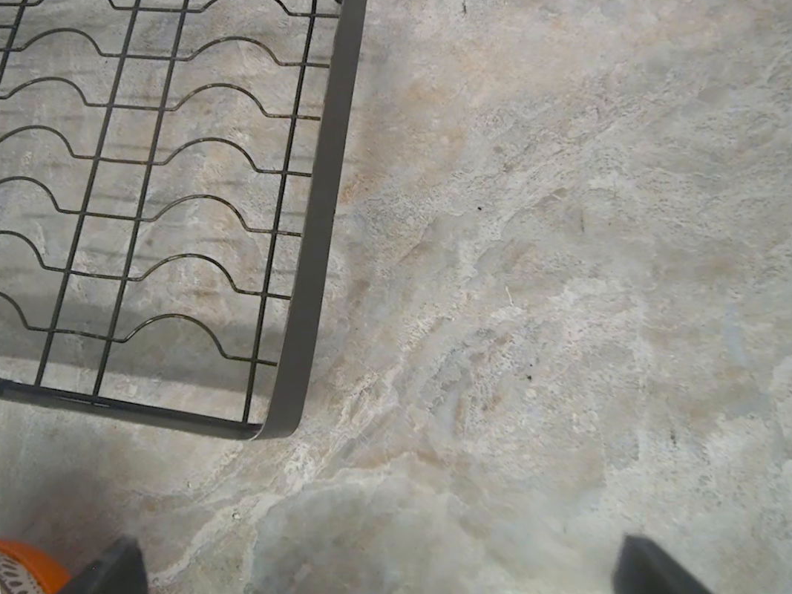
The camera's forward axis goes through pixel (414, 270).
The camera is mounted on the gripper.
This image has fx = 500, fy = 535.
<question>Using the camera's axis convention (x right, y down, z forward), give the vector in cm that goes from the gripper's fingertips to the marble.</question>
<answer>(17.5, -3.2, 18.3)</answer>
